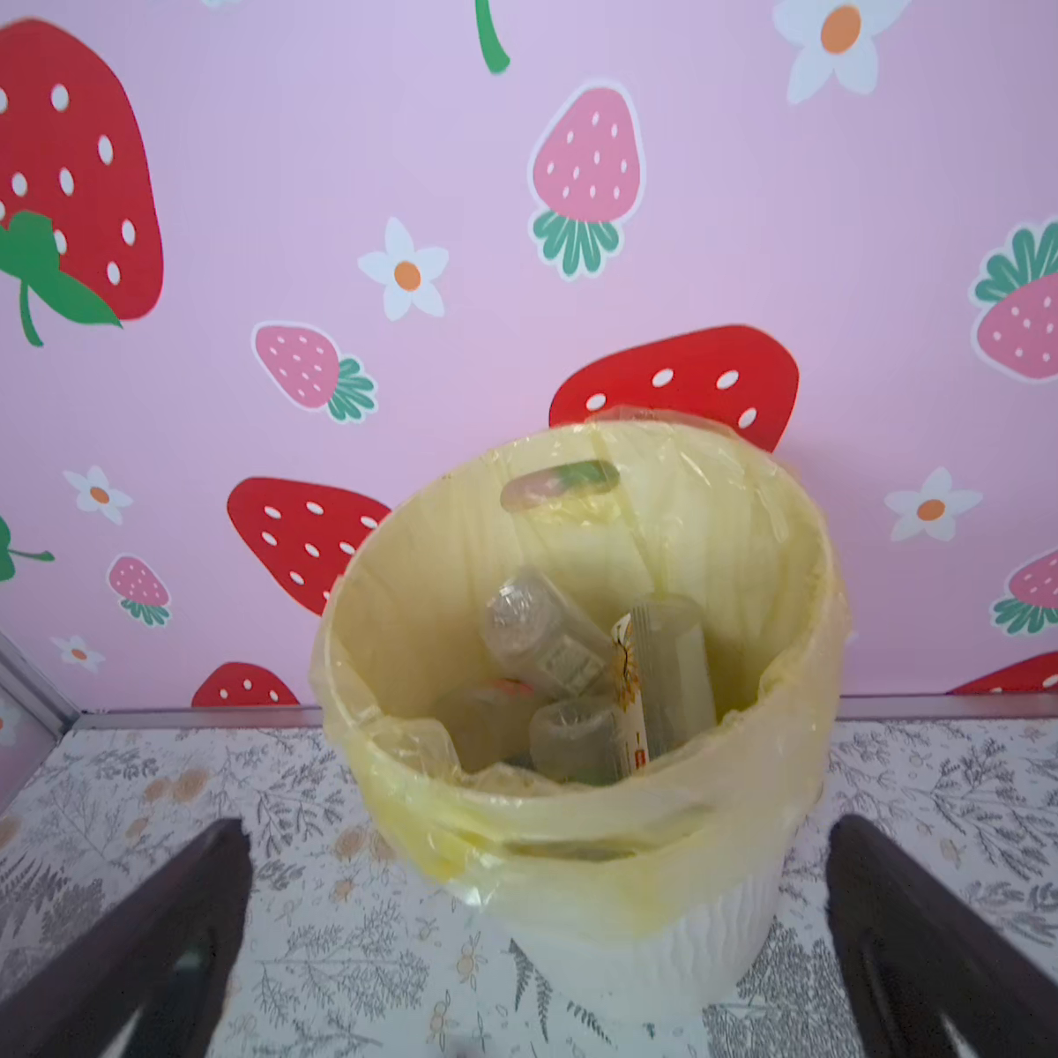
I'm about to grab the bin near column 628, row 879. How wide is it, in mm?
274 mm wide.
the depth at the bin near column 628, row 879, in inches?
About 9.1 in.
